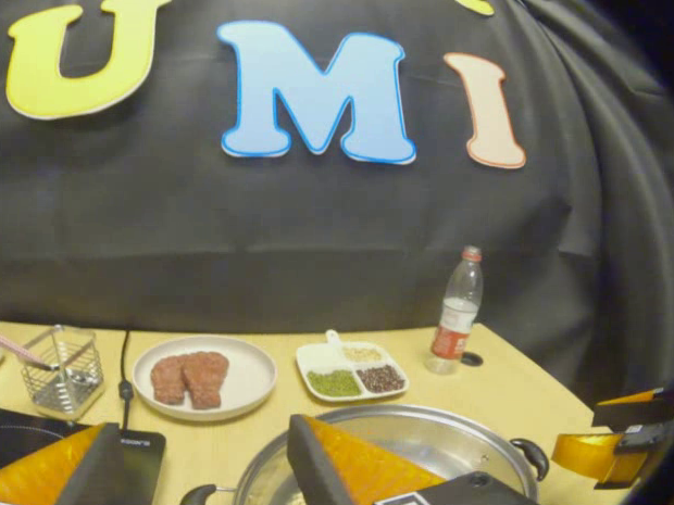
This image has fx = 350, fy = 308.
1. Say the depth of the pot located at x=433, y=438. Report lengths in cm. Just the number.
33.7
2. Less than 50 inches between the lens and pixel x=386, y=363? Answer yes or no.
yes
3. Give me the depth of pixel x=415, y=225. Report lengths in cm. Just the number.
68.8
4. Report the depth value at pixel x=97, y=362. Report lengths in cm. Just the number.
36.1
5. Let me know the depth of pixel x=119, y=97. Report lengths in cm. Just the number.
46.2
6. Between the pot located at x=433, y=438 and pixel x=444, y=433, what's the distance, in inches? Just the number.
0.5
